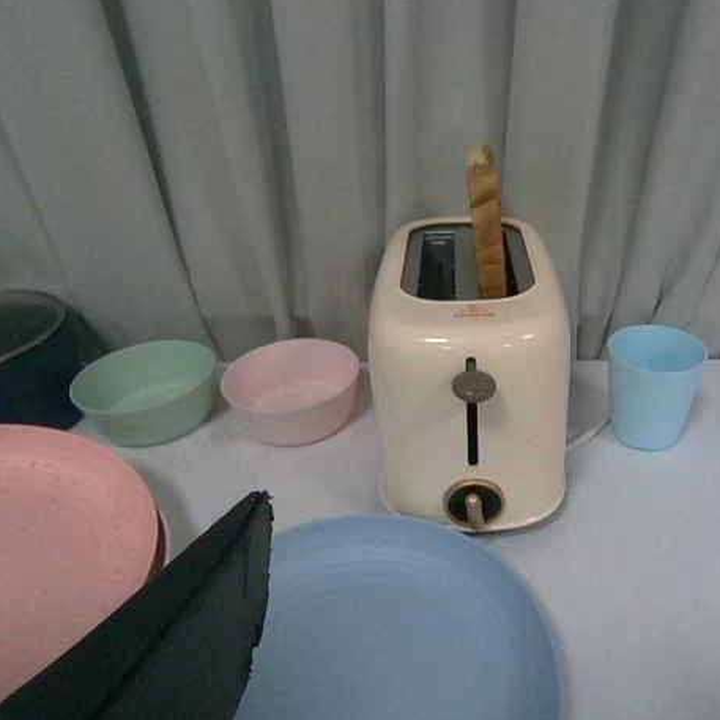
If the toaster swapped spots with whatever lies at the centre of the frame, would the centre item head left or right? right
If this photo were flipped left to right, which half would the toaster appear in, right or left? left
